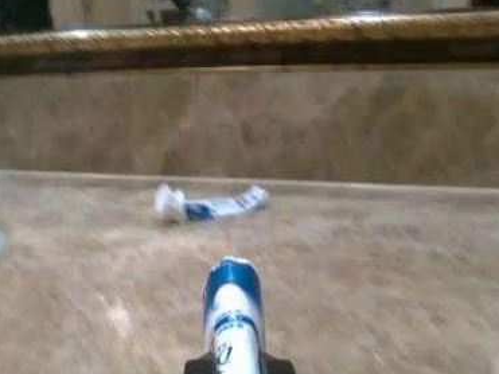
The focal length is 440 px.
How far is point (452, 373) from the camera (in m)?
0.325
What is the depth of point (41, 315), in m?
0.414
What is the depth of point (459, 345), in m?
0.351
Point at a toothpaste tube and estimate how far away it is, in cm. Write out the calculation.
Location: (174, 206)
Opposite edges: (155, 202), (265, 205)
Size in the image = sqrt((265 - 155)**2 + (205 - 202)**2) = 110 px
True size ~ 15.1 cm
Depth = focal length * true size / size in the image = 440 * 15.1 / 110 = 60.4 cm
